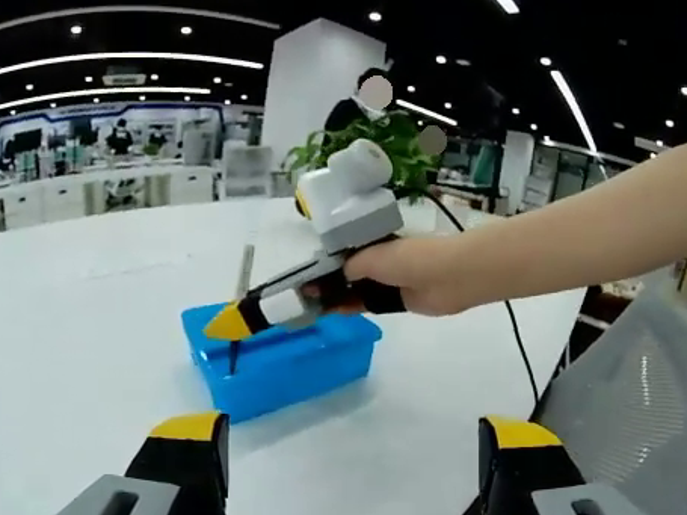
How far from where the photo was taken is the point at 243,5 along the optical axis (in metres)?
2.697

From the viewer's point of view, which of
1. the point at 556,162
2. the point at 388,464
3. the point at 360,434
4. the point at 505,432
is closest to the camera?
the point at 505,432

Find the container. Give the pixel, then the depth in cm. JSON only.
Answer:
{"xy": [310, 369], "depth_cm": 25.6}

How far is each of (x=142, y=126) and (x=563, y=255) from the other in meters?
5.659

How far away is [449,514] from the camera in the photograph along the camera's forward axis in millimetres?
159

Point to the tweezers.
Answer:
(243, 277)

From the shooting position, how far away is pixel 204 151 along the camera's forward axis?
3097 mm

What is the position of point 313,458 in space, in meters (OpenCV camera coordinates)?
(-0.024, 0.150, 0.205)

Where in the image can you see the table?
(38,322)

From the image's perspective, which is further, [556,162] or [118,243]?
[556,162]

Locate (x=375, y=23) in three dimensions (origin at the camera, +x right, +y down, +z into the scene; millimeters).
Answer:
(340, -2767, 3014)

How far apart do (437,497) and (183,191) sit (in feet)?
9.444

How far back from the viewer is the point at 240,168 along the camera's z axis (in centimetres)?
280.7

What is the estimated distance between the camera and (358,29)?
3.192 metres

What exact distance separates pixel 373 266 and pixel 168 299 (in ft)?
1.080

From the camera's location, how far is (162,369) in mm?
270

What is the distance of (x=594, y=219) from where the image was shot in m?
0.150

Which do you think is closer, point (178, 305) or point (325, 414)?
point (325, 414)

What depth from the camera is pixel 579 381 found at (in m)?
0.248

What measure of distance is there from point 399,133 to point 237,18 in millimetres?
3759
